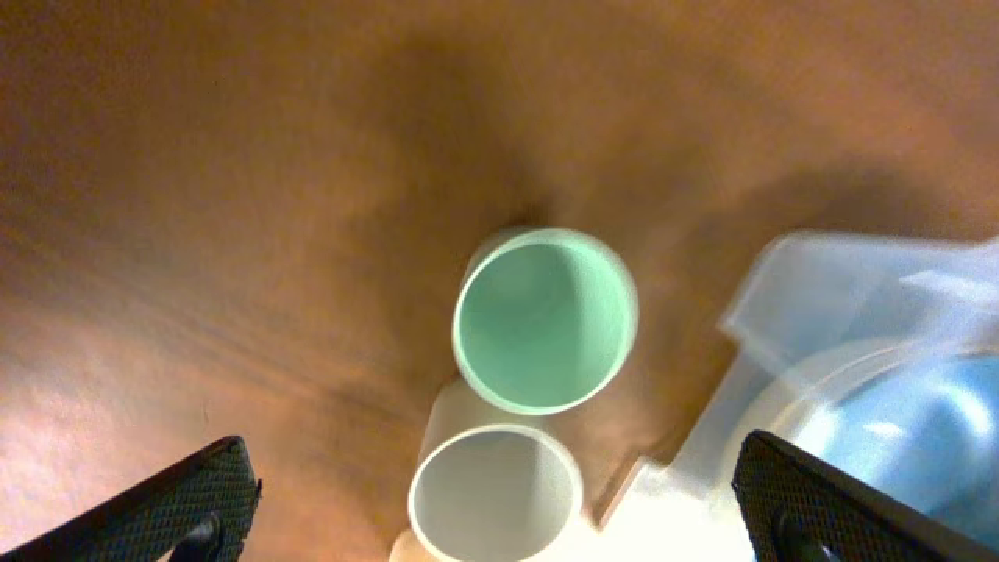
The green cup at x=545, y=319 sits twenty-one centimetres from the gripper's fingertips.
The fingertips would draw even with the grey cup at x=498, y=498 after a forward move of twelve centimetres.
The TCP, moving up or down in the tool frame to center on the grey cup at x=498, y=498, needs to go fifteen centimetres down.
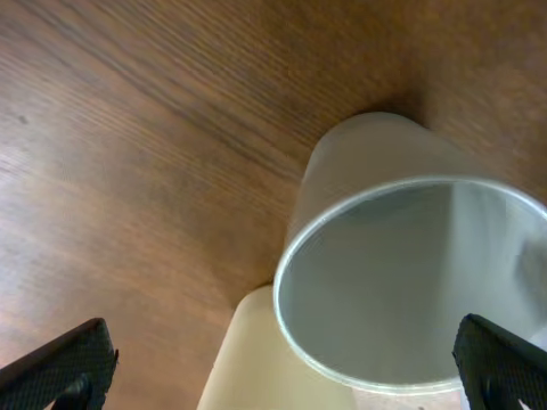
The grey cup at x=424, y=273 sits seven centimetres from the gripper's fingertips.
